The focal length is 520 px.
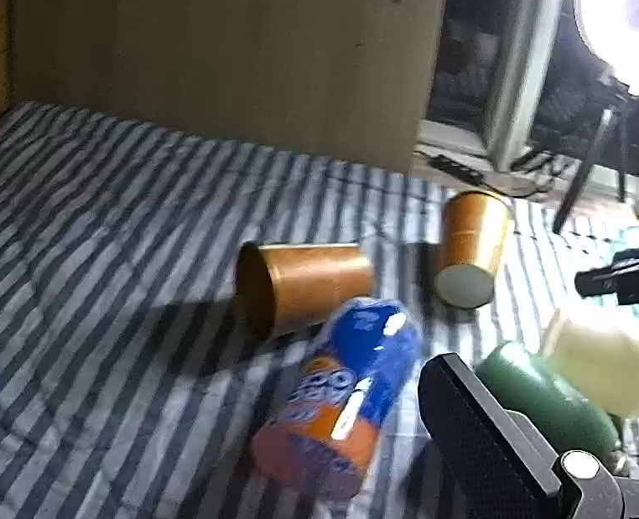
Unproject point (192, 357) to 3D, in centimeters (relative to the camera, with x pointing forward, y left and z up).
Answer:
(37.4, 9.2, -7.4)

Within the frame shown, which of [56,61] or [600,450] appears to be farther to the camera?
[56,61]

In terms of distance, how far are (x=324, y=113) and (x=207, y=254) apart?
254 mm

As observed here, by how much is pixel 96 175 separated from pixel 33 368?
278mm

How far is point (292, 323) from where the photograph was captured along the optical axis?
376mm

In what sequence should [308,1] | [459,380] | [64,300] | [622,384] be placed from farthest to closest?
[308,1]
[64,300]
[622,384]
[459,380]

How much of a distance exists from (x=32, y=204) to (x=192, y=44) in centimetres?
28.6

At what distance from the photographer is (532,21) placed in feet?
1.951

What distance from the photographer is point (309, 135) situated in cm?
63.5

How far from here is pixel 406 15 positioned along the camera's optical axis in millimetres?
546

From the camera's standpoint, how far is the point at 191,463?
0.307 metres

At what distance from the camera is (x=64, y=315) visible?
0.379 meters

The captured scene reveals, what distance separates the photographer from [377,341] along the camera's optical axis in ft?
1.089

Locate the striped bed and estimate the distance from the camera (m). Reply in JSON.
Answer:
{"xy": [55, 215], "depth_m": 0.474}

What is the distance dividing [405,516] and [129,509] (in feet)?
0.560

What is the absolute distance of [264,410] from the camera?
350 mm

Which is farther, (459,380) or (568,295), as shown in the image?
(568,295)

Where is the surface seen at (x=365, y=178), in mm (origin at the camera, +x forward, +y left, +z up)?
(608, -55, 95)
